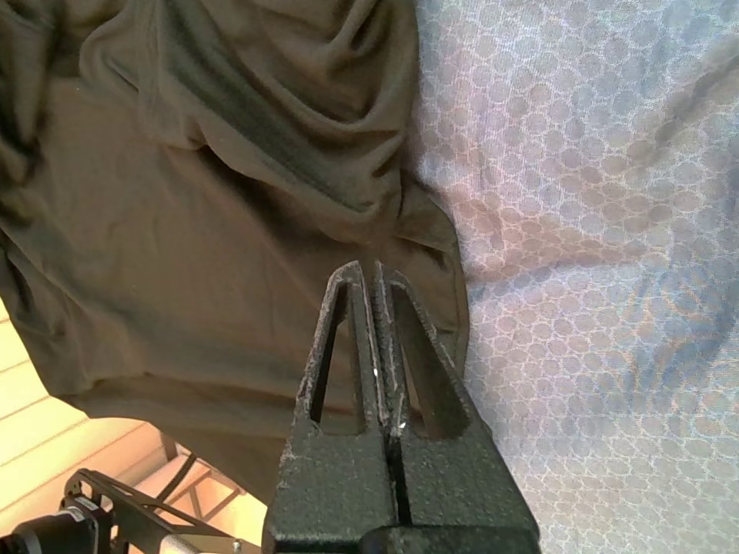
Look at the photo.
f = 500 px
farthest of the point at (603, 172) and the point at (547, 343): point at (547, 343)
3D dist the point at (249, 323) to the point at (605, 245) (centimeters): 17.8
the point at (583, 325) depth value (centimeters): 17.7
